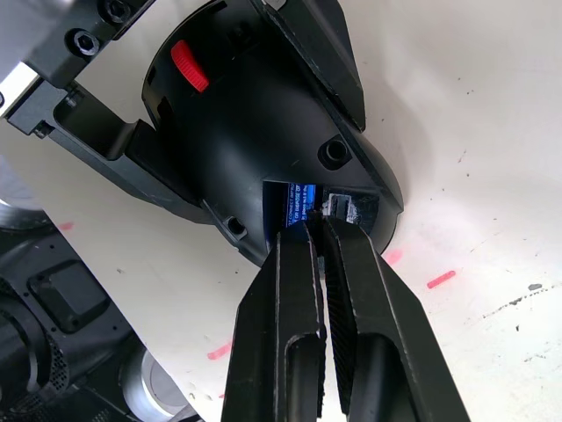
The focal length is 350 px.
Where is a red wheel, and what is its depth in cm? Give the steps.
Pixel: (189, 66)
Edge pixels: (175, 44), (203, 91)
Size in the image = √((203 - 175)² + (91 - 44)²) = 55 px
Real size ≈ 1.8 cm
Distance from the camera = focal length · real size / size in the image = 350 · 1.8 / 55 = 11.5 cm
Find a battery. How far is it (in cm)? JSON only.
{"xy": [289, 203], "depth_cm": 11.1}
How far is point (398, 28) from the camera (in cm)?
11.4
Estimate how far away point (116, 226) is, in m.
0.16
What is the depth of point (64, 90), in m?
0.09
